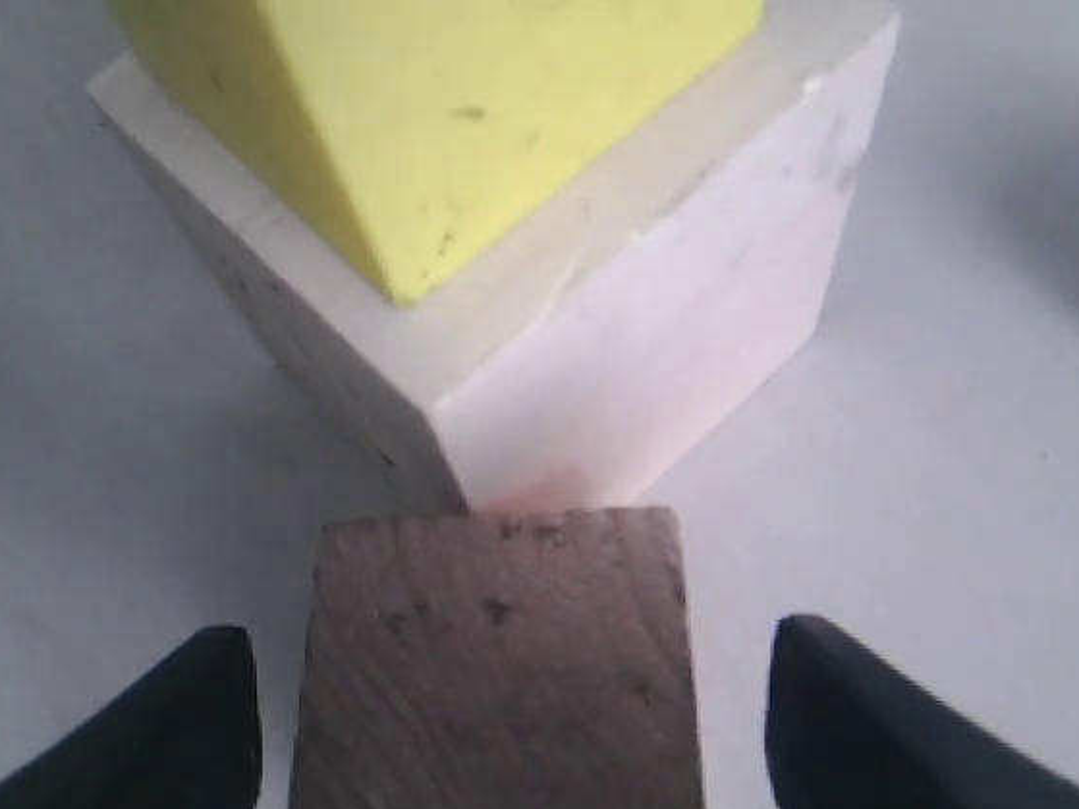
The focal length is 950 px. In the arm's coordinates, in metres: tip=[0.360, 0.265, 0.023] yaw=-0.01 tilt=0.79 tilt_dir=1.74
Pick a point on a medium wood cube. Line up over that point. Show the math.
Medium wood cube: pixel (498, 717)
Where the gripper would land: (513, 695)
Gap right in the picture ≈ -0.001 m
Gap up in the picture ≈ -0.003 m
Picture right, in the arm's axes = (cos(yaw), sin(yaw)) = (cos(-0.01), sin(-0.01)) = (1.000, -0.010)
Picture up, in the arm's axes = (-sin(yaw), cos(yaw)) = (0.010, 1.000)
Move = gap right × picture right + gap up × picture up = -0.001 × (1.000, -0.010) + (-0.003) × (0.010, 1.000) = (-0.001, -0.003) m
New position = tip + move = (0.360, 0.265) + (-0.001, -0.003) = (0.359, 0.262) m
Distance to move = √((-0.001)² + (-0.003)²) = 0.003 m
Lined up already (within 0.02 m)? 0.003 < 0.02, so yes
